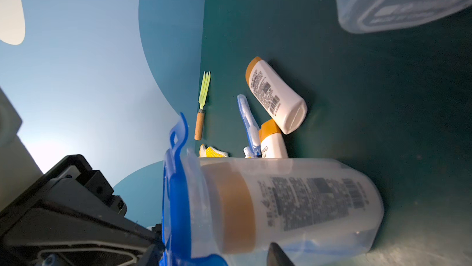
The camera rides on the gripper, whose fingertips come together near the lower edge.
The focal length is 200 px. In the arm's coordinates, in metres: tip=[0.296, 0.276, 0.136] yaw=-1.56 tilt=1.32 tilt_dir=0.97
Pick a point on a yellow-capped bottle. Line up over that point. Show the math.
Yellow-capped bottle: pixel (291, 203)
Going straight down, the gripper lands at: (209, 258)
Offset right in the picture ≈ -0.004 m
Offset up in the picture ≈ 0.021 m
Picture right, in the arm's axes = (cos(yaw), sin(yaw)) = (cos(-1.56), sin(-1.56)) = (0.011, -1.000)
Picture up, in the arm's axes = (-sin(yaw), cos(yaw)) = (1.000, 0.011)
Move = offset right * picture right + offset up * picture up = -0.004 * (0.011, -1.000) + 0.021 * (1.000, 0.011) = (0.021, 0.004) m
Target = tip + move = (0.296, 0.276) + (0.021, 0.004) = (0.317, 0.280) m
Length of the move = sqrt(0.021^2 + 0.004^2) = 0.021 m
Already lined up (within 0.02 m)? 0.021 >= 0.02, so no
